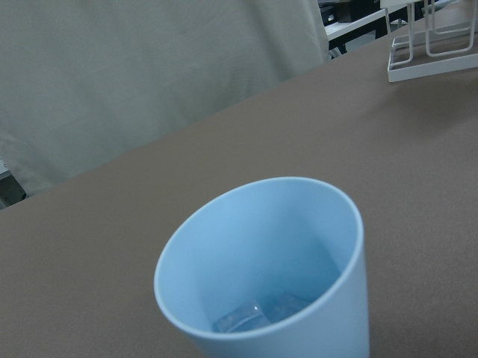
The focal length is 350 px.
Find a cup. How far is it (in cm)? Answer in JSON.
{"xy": [259, 275], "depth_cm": 17.5}
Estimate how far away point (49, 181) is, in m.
1.056
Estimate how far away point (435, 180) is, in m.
0.243
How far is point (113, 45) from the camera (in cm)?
96.2
